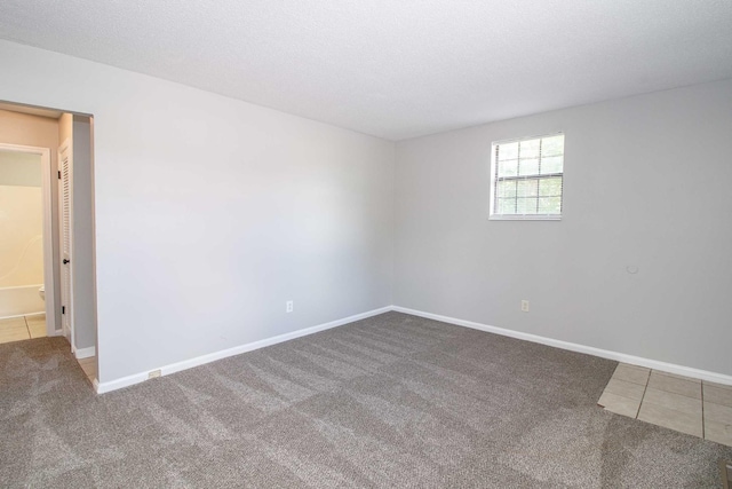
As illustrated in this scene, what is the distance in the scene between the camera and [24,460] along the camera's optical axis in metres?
1.99

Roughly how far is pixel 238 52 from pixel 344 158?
2.21m

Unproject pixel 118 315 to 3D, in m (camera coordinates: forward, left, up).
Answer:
(2.88, 1.95, -0.56)

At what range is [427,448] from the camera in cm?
212

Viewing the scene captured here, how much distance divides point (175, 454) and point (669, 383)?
371 cm

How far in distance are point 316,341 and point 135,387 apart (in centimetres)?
170

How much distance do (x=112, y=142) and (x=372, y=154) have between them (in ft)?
9.91

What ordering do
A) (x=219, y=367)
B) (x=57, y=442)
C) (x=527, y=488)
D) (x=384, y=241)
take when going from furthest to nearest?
(x=384, y=241) > (x=219, y=367) > (x=57, y=442) > (x=527, y=488)

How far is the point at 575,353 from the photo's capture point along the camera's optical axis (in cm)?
368

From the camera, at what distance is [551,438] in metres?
2.23

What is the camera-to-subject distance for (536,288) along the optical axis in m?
4.01

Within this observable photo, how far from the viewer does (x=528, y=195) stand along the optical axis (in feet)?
13.4

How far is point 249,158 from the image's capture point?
361cm

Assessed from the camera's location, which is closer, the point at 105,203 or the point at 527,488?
the point at 527,488

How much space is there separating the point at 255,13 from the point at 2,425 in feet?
9.77

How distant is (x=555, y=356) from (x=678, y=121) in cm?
234

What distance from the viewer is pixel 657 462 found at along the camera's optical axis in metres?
2.01

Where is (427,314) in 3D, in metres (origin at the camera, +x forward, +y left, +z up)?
(5.01, -0.84, -0.96)

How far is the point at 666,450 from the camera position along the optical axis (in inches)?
83.2

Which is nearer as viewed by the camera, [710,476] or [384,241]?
[710,476]

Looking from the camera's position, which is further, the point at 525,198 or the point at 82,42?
the point at 525,198

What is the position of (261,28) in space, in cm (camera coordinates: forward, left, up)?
(219, 63, 129)

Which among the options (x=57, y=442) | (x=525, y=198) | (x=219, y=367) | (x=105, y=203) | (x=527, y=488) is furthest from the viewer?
(x=525, y=198)
